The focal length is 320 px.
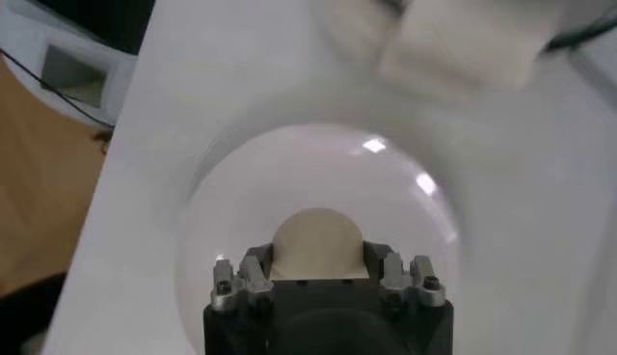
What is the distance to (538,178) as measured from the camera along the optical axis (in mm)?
379

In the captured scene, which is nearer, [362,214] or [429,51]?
[429,51]

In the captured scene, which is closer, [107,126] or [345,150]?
[345,150]

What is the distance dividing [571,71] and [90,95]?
44.20 inches

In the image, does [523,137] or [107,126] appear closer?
[523,137]

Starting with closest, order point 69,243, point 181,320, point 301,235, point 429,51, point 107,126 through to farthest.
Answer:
point 429,51 → point 301,235 → point 181,320 → point 107,126 → point 69,243

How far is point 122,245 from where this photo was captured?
0.345 meters

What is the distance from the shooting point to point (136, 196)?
1.133 feet

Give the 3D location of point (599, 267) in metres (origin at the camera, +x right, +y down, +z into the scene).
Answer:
(0.348, 0.105, 0.384)

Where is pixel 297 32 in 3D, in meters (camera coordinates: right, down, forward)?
(-0.017, -0.167, 0.358)

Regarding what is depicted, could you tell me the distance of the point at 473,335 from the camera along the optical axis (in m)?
0.373

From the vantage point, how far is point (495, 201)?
0.375 m

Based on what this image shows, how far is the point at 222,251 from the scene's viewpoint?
13.58 inches

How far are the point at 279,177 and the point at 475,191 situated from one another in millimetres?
230

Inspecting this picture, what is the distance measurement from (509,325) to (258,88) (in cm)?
40.2

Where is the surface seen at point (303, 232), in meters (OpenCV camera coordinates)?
(-0.006, 0.036, 0.221)

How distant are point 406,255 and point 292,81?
23.4 cm

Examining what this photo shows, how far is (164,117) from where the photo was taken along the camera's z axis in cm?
34.7

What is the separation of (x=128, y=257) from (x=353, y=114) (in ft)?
0.962

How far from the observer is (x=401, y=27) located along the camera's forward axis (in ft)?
0.610

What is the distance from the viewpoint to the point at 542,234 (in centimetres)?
38.0

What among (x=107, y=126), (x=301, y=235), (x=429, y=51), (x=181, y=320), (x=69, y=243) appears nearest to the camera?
(x=429, y=51)

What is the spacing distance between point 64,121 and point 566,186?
1329 mm
